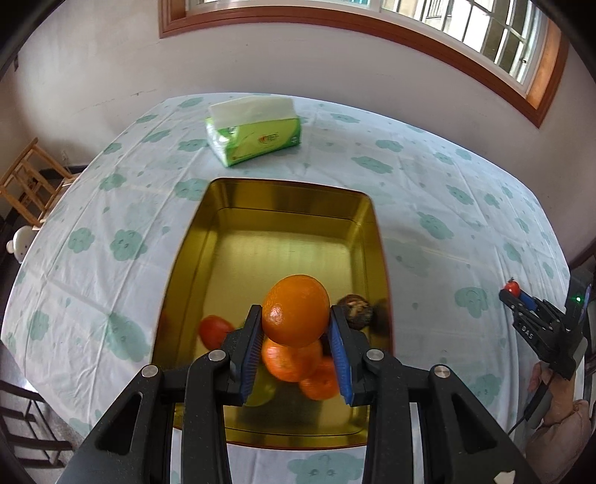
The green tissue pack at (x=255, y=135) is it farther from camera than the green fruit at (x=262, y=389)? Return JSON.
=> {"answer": true}
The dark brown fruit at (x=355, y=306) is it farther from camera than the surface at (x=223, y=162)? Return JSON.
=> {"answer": false}
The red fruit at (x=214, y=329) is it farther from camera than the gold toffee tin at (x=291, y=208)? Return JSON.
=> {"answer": false}
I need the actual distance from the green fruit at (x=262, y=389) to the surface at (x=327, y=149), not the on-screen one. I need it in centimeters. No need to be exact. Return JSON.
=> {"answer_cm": 36}
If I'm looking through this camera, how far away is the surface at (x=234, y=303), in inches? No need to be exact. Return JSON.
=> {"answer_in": 8}
